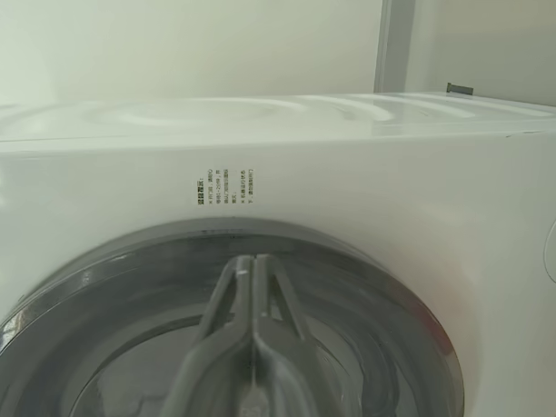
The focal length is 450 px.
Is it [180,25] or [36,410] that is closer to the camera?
[36,410]

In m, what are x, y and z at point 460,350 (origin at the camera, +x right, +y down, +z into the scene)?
(0.198, 0.154, 0.474)

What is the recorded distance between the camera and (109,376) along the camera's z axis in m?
0.417

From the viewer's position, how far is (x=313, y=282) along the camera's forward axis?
0.394 m

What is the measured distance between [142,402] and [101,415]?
4.4cm

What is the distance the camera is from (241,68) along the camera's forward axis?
96.5 centimetres

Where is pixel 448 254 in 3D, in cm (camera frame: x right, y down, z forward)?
(16.8, 4.6, 44.0)

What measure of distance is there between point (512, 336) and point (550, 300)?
0.181 feet

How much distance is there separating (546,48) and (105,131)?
0.609 metres

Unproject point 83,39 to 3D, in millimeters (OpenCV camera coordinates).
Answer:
(-373, -322, 887)

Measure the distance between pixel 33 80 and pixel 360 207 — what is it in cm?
77.0

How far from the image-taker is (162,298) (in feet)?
1.253

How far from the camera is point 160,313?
0.392 meters

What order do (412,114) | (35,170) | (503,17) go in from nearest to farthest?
(35,170) < (412,114) < (503,17)

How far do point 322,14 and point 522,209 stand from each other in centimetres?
67.3

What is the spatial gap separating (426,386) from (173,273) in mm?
281

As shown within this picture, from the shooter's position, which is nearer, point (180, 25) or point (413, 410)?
point (413, 410)

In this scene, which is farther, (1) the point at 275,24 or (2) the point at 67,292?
(1) the point at 275,24

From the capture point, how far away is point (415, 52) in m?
1.035

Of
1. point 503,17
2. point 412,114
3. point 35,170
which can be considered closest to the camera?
point 35,170

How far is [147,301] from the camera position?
15.00 inches

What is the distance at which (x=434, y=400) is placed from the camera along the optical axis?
17.60 inches

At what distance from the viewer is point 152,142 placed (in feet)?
1.224
